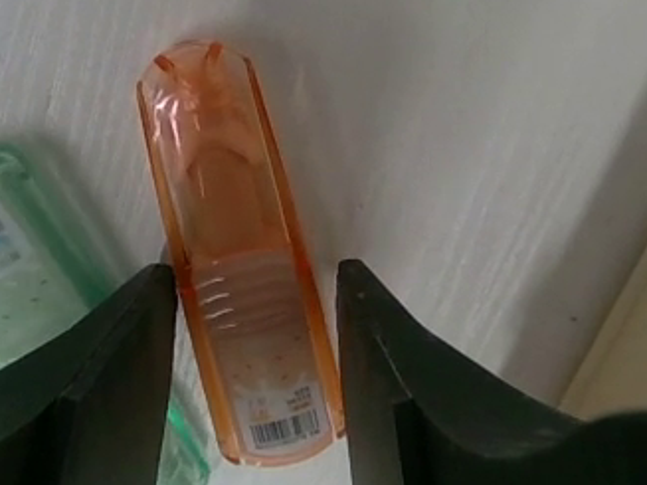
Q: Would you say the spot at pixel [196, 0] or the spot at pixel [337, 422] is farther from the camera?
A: spot at pixel [337, 422]
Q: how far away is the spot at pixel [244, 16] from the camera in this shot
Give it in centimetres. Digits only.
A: 13.2
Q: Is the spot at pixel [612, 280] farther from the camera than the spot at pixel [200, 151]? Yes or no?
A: Yes
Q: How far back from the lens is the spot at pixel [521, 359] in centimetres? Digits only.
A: 17.3
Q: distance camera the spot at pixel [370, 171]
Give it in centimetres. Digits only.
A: 14.8
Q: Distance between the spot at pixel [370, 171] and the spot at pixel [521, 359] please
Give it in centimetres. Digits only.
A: 5.7
